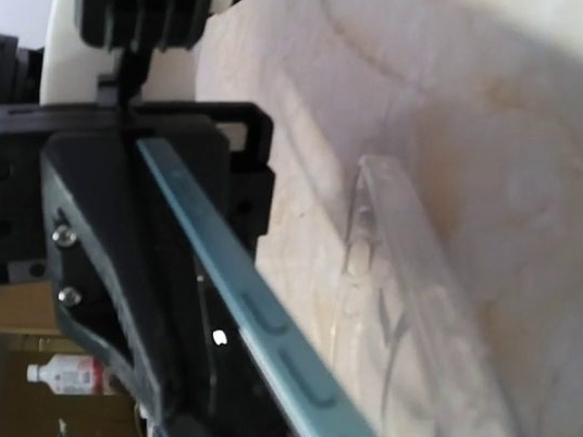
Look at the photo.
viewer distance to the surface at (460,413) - 13.2cm
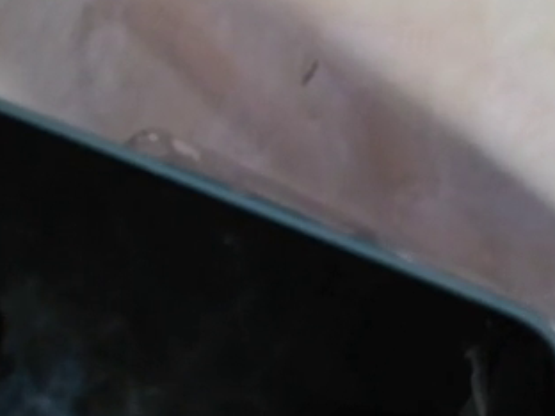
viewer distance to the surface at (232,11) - 21.0cm
